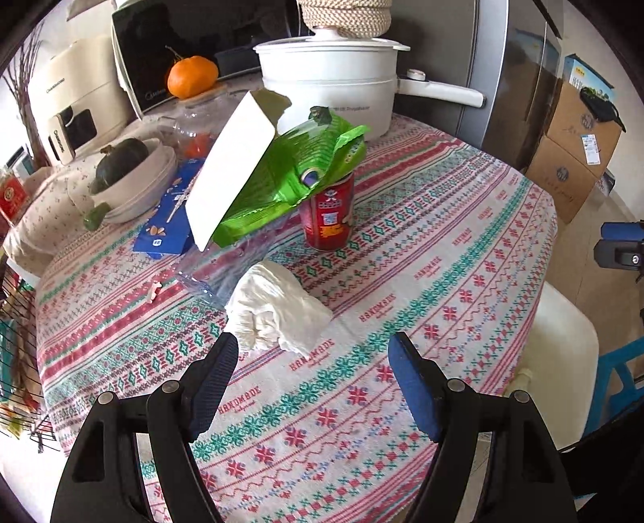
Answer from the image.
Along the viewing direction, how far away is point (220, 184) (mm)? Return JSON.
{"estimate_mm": 169}
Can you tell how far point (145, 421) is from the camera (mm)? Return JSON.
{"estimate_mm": 51}
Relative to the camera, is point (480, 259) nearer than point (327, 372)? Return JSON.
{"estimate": false}
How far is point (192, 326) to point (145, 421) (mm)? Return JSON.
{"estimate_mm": 178}
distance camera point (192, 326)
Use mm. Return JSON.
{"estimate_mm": 216}
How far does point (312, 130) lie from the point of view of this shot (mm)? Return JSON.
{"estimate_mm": 198}
